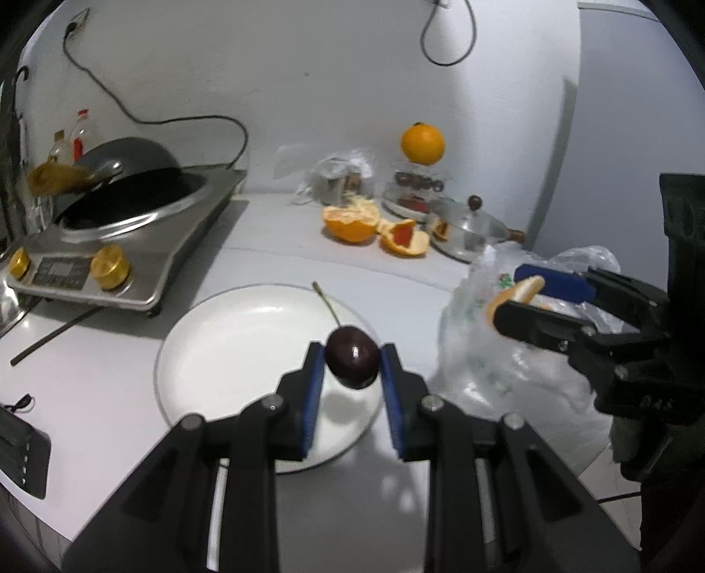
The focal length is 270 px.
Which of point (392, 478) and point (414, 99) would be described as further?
point (414, 99)

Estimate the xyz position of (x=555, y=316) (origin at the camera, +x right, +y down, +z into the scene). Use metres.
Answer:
(0.093, 0.014, 0.096)

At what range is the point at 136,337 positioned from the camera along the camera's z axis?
0.705ft

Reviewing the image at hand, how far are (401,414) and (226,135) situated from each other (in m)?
0.650

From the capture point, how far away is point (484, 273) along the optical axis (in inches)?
11.82

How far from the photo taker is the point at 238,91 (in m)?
0.452

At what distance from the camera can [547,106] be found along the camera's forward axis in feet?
1.860

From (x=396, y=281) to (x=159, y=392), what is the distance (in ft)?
1.022

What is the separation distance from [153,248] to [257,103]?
459mm

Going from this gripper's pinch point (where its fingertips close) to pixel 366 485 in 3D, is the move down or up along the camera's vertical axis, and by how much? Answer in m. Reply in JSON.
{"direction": "down", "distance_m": 0.106}

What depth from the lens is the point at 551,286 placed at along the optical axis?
142 mm

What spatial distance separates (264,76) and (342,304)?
55.0cm

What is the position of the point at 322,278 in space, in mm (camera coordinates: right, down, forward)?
(-36, -9, 349)

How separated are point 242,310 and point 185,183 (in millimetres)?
264

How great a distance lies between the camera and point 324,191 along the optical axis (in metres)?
0.553

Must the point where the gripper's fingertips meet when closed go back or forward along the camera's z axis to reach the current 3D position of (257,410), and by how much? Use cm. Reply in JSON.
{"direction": "back", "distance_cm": 5.8}

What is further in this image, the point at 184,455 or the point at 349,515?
the point at 349,515

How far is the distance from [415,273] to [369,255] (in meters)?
0.077

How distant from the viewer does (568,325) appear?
9.1 centimetres

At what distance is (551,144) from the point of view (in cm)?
65.6

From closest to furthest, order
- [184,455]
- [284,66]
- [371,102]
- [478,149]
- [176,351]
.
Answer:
1. [184,455]
2. [176,351]
3. [284,66]
4. [371,102]
5. [478,149]

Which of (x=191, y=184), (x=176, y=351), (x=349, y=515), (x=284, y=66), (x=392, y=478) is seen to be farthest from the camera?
(x=284, y=66)

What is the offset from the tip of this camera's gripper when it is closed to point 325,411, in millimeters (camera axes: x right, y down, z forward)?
(-19, 62, 60)

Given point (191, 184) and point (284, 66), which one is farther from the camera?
point (284, 66)

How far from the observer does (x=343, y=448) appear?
0.474ft

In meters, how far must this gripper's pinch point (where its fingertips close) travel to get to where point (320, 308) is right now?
0.131

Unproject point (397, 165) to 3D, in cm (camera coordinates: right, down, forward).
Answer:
(10.1, -25.5, 53.3)
